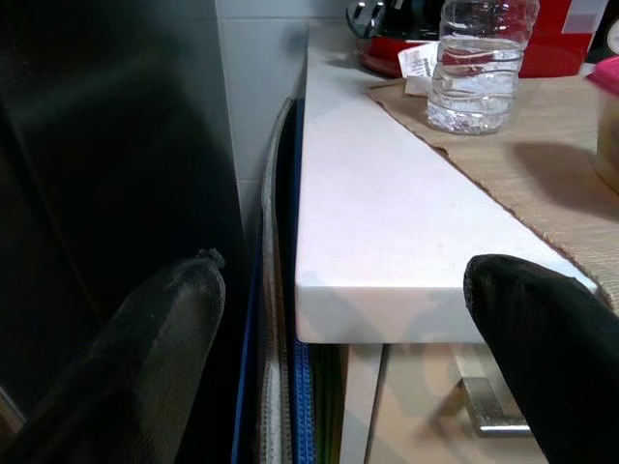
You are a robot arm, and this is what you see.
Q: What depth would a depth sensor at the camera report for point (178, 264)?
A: Looking through the camera, point (178, 264) is about 3.5 inches away.
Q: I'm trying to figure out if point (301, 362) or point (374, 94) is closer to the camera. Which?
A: Of point (301, 362) and point (374, 94), the lower depth value goes to point (301, 362).
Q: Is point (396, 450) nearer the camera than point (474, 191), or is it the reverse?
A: Of point (396, 450) and point (474, 191), the one in front from the camera's view is point (474, 191).
